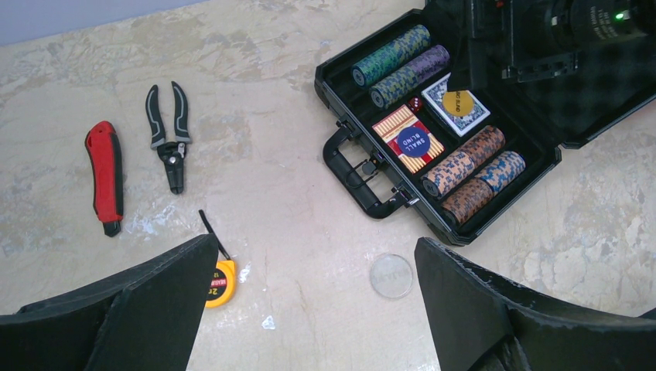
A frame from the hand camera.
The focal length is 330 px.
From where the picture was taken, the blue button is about 0.481 m away.
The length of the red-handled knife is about 0.160 m.
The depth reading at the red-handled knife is 0.444 m.
